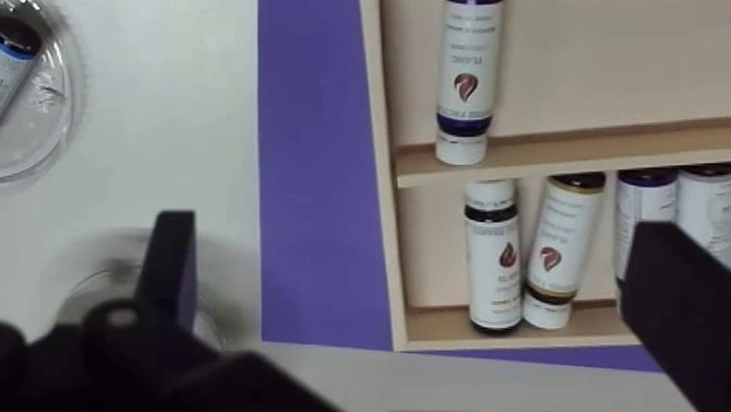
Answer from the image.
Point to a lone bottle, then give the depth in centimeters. x=468, y=57, 33cm
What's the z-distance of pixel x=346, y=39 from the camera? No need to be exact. 36cm
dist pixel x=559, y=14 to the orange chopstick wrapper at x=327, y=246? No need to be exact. There isn't an orange chopstick wrapper in this view.
